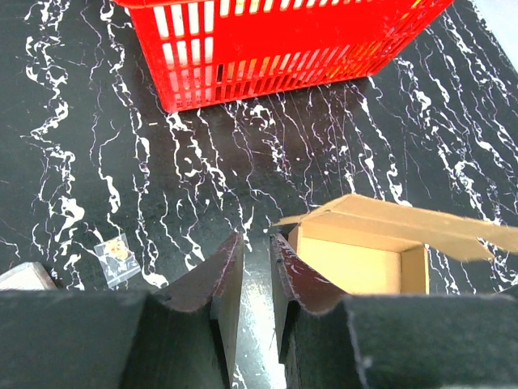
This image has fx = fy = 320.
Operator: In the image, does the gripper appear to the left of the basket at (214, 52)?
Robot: nope
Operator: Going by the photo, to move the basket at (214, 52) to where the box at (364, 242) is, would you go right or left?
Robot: right
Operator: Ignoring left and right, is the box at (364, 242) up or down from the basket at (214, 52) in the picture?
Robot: down
